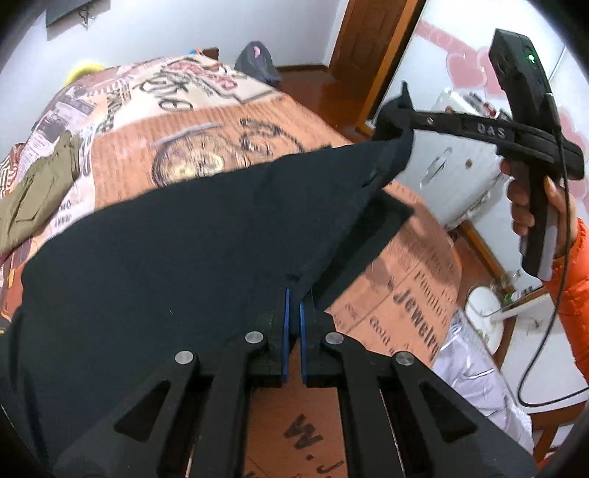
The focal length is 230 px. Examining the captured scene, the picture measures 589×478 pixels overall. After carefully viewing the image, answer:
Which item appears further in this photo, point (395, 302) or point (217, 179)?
point (217, 179)

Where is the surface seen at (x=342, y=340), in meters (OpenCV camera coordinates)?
(0.017, 0.036, 0.073)

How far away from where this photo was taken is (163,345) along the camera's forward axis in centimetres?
11.9

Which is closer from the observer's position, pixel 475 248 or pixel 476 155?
pixel 476 155

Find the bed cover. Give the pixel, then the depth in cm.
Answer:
[228,121], 32.9 cm

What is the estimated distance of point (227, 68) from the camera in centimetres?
42.0

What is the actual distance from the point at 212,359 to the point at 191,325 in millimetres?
81

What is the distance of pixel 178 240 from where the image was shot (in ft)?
0.541

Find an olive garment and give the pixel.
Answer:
(33, 195)

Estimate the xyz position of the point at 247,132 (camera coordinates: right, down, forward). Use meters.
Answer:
(-0.076, -0.168, 0.328)

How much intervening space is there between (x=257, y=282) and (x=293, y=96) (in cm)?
165.2

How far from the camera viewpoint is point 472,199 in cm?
63.1

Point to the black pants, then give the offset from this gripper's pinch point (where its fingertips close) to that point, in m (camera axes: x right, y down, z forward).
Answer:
(177,239), offset (-0.095, -0.033, 0.034)

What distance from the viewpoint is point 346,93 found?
1.639 m

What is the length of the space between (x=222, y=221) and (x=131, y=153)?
20.2cm

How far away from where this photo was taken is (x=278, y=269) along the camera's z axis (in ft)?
0.559

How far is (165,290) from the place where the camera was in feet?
0.461

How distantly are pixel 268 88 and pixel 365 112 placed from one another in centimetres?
99.9

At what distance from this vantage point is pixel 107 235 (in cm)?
14.5

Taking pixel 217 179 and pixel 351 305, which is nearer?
pixel 351 305

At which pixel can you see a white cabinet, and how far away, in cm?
(453, 173), 65.3 cm
